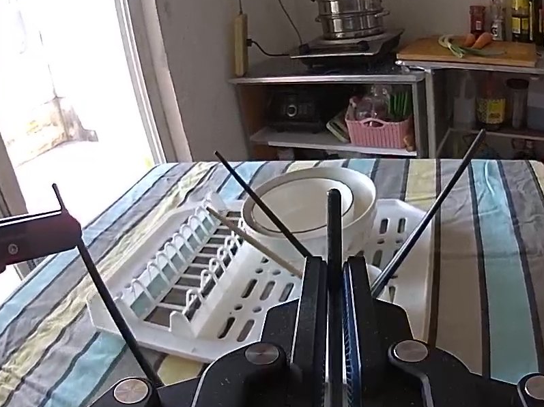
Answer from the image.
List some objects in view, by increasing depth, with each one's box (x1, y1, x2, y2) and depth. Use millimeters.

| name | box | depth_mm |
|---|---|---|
| white plastic dish rack | [87, 200, 432, 363] | 459 |
| white bowl | [242, 167, 377, 260] | 512 |
| wooden cutting board | [397, 36, 537, 68] | 1171 |
| pink plastic basket | [346, 117, 414, 150] | 1417 |
| clear plastic container | [506, 78, 529, 130] | 1460 |
| red lidded jar | [470, 5, 489, 34] | 1479 |
| clear plastic container | [453, 71, 476, 128] | 1535 |

